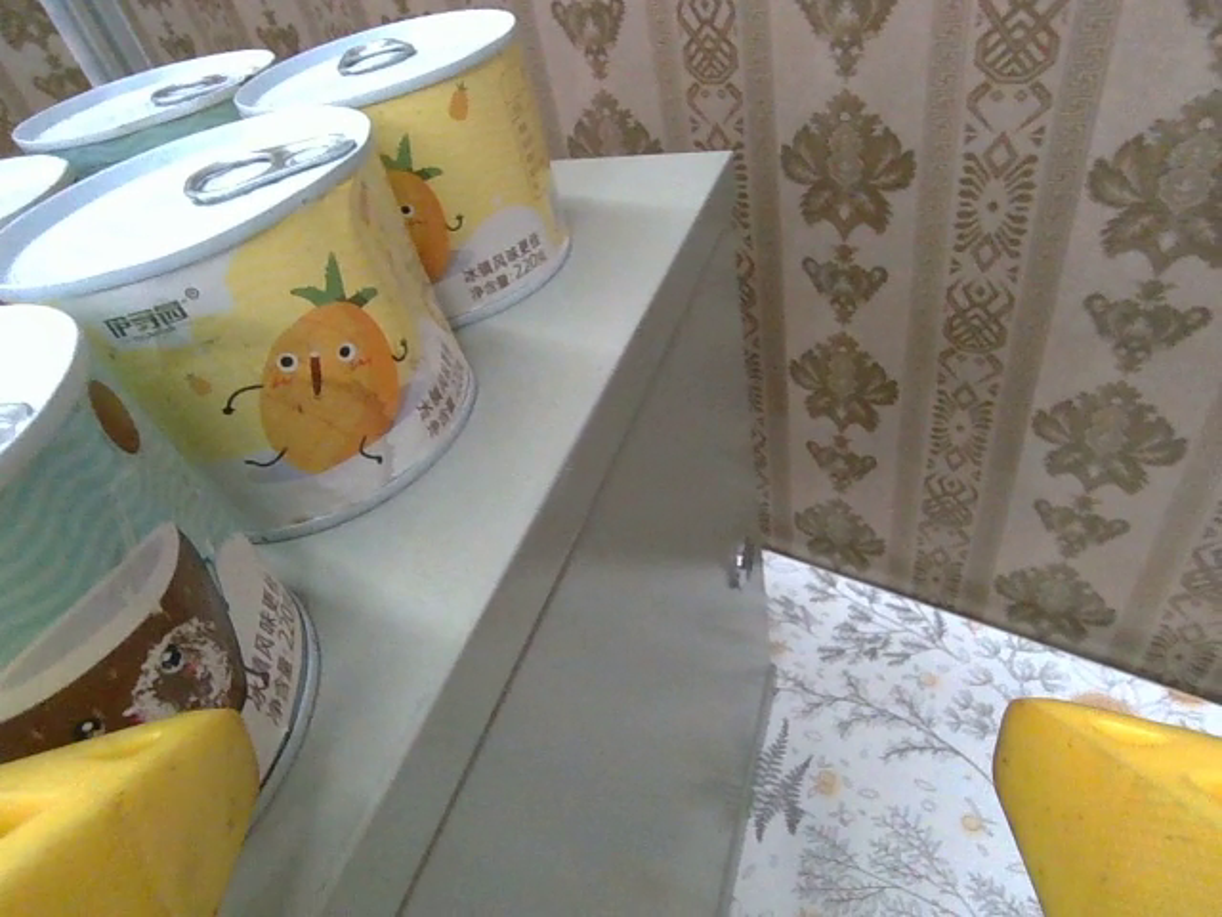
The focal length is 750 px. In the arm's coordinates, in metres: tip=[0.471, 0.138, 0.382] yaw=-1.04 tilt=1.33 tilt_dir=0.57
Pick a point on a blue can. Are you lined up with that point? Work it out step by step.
Blue can: at (96, 575)
Spot straight below the gripper: (643, 794)
Error right in the image ≈ -0.056 m
Error up in the image ≈ 0.009 m
Image right, in the arm's axes = (cos(yaw), sin(yaw)) = (cos(-1.04), sin(-1.04)) = (0.506, -0.862)
Image up, in the arm's axes = (-sin(yaw), cos(yaw)) = (0.862, 0.506)
Move = error right × image right + error up × image up = -0.056 × (0.506, -0.862) + 0.009 × (0.862, 0.506) = (-0.021, 0.053) m
Goal = tip + move = (0.471, 0.138) + (-0.021, 0.053) = (0.450, 0.191) m
Length of the move = √((-0.021)² + 0.053²) = 0.057 m
Lined up (within 0.02 m)? 0.057 ≥ 0.02, so no
